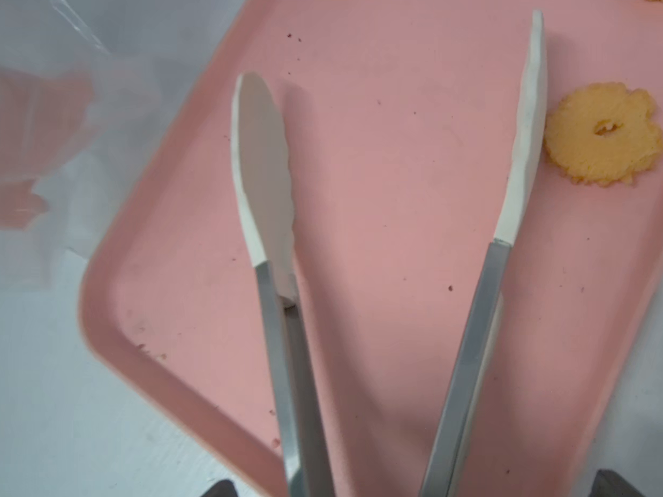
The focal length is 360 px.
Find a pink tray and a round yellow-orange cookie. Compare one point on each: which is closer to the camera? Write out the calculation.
Pink tray: pixel (388, 61), depth ≈ 17.6 cm
Round yellow-orange cookie: pixel (602, 135), depth ≈ 14.4 cm
Depths: 14.4 < 17.6
Closer: round yellow-orange cookie
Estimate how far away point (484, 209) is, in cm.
14.7
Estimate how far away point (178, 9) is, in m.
0.220
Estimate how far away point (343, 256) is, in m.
0.155
